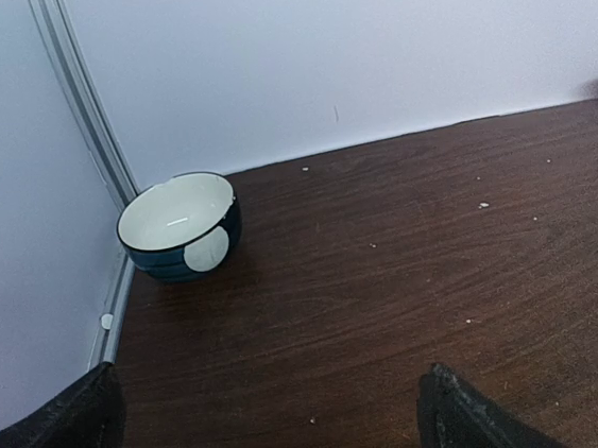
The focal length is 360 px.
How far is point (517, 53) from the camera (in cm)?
42.6
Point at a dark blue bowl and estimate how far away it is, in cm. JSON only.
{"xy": [181, 226], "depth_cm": 34.5}
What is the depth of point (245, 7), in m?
0.385
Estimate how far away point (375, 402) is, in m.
0.194
